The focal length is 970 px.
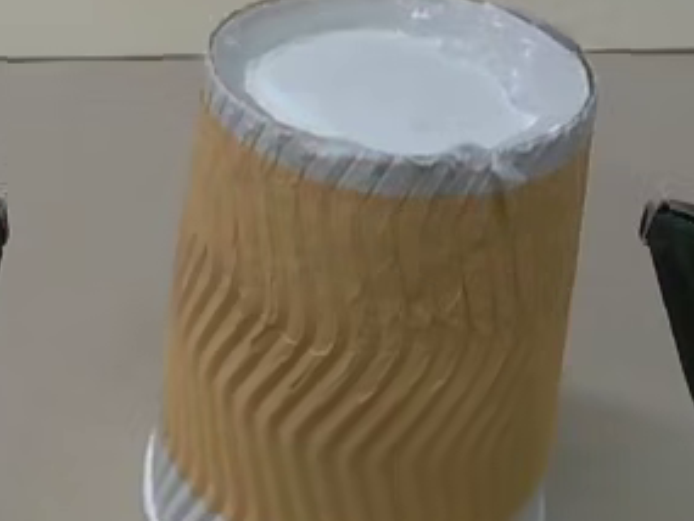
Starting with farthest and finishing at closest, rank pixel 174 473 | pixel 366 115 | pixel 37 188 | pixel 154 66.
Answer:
pixel 154 66, pixel 37 188, pixel 174 473, pixel 366 115

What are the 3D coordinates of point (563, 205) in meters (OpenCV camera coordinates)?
(0.029, -0.008, 0.132)

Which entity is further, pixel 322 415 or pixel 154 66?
pixel 154 66

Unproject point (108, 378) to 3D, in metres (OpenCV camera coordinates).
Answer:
(-0.046, 0.023, 0.186)

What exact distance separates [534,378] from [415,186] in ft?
0.133

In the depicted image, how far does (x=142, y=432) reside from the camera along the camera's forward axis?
177 millimetres

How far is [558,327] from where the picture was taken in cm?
14.7

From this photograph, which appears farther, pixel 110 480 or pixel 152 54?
pixel 152 54

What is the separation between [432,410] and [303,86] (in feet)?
0.156

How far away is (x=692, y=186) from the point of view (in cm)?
26.5

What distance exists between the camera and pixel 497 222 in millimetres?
125

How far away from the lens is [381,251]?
0.124m

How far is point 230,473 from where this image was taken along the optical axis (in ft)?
0.490

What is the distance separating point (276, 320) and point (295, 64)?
0.116 ft

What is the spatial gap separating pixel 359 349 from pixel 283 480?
27 mm

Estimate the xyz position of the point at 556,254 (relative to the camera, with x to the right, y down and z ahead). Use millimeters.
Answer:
(28, -1, 136)

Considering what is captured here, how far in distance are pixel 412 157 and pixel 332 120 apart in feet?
0.040

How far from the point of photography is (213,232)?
0.443 feet

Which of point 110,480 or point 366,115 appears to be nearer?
point 366,115

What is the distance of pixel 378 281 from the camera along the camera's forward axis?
0.413 feet

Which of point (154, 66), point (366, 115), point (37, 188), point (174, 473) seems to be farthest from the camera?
point (154, 66)

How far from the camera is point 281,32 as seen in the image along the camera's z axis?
0.138 meters
